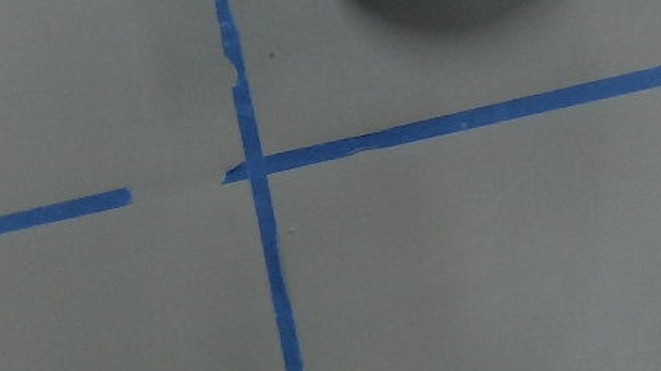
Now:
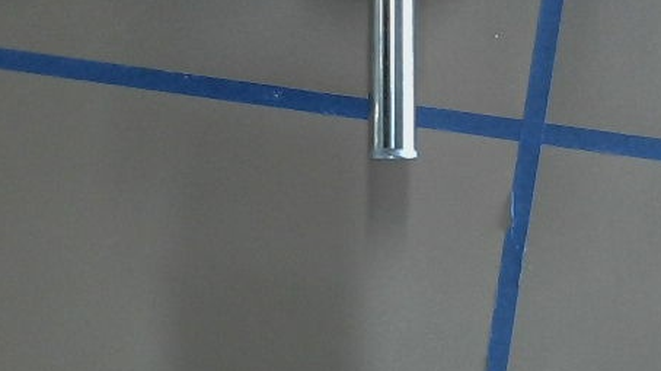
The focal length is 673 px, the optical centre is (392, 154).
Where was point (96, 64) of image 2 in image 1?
[626, 77]
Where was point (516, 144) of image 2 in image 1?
out of view
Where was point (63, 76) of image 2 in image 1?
[599, 98]
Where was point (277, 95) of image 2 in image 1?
out of view
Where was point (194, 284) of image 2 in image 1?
out of view
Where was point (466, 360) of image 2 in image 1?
out of view
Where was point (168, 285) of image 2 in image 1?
out of view
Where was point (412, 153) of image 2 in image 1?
out of view
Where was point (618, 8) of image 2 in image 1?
out of view
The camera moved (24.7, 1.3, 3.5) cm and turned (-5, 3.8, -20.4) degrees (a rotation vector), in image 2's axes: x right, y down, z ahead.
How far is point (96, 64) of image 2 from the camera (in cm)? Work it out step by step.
In image 1: (626, 77)
Lens distortion: small
With the camera's turn undone = (626, 77) rotated by (5, -3.8, 20.4) degrees = (602, 98)
Parallax in x = 602 - 96 = 506 px
Pixels from centre = 602 - 392 = 210 px
Depth = (focal length · move right - pixels from centre · move ahead) / parallax = (673 · 24.7 - 210 · 3.5) / 506 = (16623.1 - 735) / 506 = 15888.1 / 506 = 31.4 cm
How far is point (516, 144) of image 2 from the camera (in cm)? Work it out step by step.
In image 1: out of view, so can't triangulate
Estimated depth ≈ 30.7 cm
